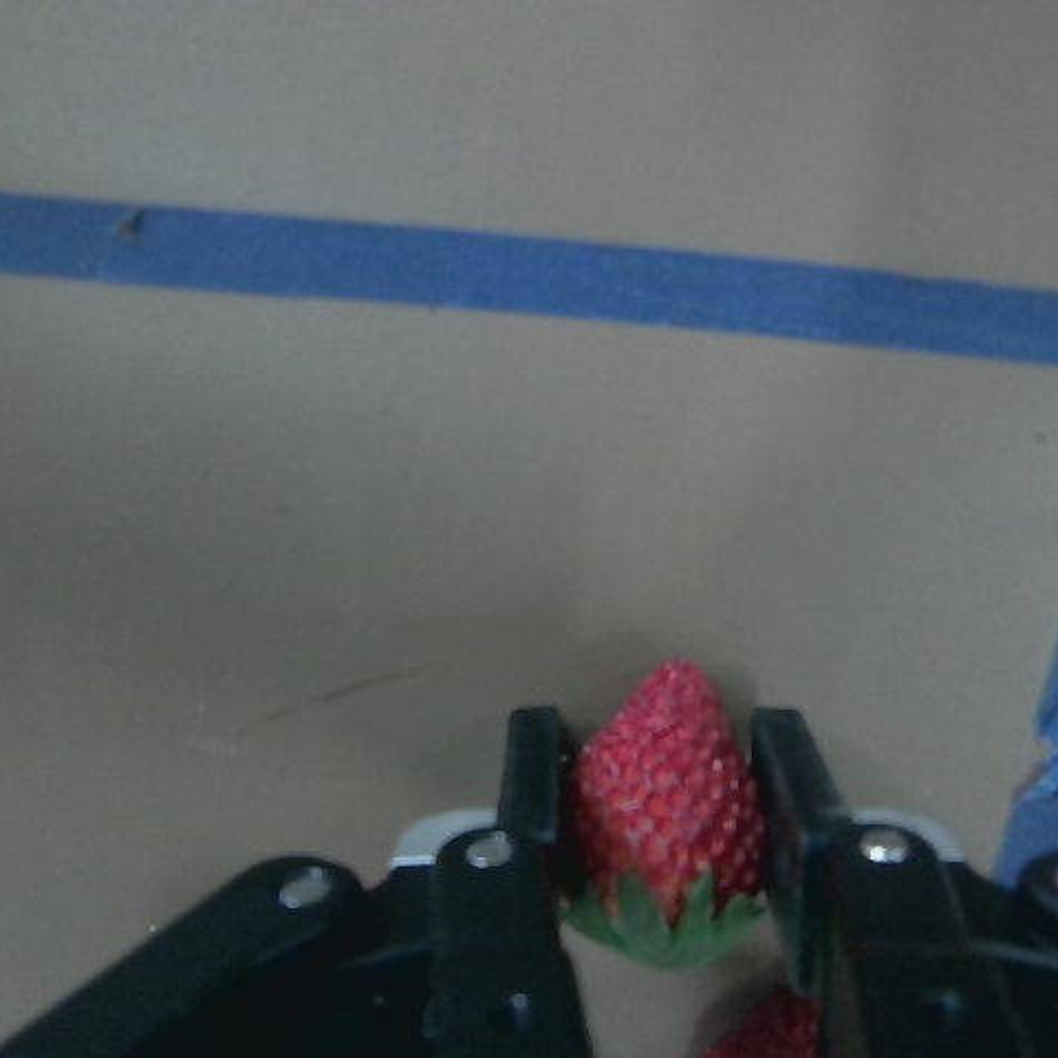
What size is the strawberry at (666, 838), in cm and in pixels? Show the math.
Physical size ≈ 4.0 cm
Edges: (664, 964), (669, 664)
Size in the image = √((669 − 664)² + (964 − 664)²) = 300 px
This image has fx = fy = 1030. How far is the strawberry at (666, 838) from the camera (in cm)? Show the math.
Depth = focal length × physical size / size in the image = 1030 × 4.0 / 300 = 13.7 cm
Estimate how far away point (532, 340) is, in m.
0.136
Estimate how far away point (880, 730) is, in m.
0.160
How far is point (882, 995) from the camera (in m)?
0.082
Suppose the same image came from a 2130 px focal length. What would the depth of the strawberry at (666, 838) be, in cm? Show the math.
Depth = focal length × physical size / size in the image = 2130 × 4.0 / 300 = 28.4 cm
